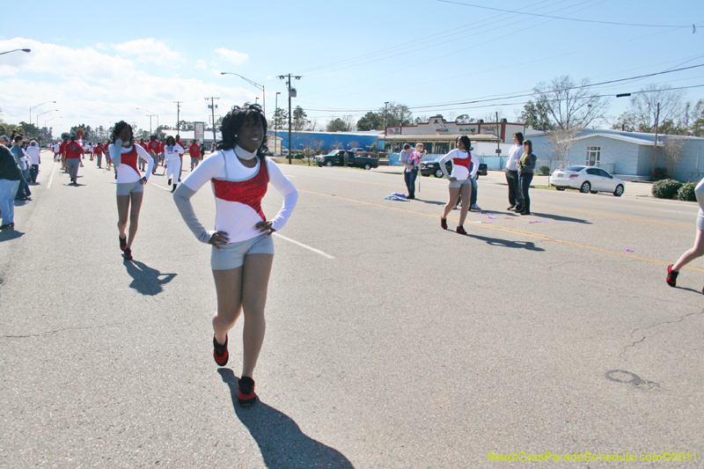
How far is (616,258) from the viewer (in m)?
7.76

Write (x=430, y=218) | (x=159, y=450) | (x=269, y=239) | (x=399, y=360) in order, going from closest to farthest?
(x=159, y=450) → (x=269, y=239) → (x=399, y=360) → (x=430, y=218)

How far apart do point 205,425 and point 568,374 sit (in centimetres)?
264

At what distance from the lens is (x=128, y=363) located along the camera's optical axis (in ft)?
12.6

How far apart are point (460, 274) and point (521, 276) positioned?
0.80 metres

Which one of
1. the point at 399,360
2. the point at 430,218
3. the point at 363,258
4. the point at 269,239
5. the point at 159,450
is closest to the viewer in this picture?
the point at 159,450

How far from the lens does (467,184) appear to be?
31.1 feet

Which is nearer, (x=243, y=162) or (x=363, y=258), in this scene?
(x=243, y=162)

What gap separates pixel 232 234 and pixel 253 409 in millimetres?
1147

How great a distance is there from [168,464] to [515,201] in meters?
12.5

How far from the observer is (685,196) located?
21.2 m

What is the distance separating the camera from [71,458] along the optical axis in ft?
8.81

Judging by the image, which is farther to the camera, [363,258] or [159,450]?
[363,258]

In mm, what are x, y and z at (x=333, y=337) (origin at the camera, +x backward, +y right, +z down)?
(-4422, -162, 922)

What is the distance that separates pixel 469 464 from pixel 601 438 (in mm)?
864

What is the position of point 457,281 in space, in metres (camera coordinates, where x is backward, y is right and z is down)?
(-6.31, 1.34, 0.60)

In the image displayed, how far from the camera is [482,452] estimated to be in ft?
9.14

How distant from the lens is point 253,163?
3293mm

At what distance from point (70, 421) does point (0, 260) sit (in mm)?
5510

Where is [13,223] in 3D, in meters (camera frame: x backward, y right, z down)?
(-10.20, -6.99, -0.24)

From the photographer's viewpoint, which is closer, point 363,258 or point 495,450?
point 495,450

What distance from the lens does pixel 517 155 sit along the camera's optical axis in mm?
12859

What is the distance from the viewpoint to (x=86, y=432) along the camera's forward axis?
2.93m
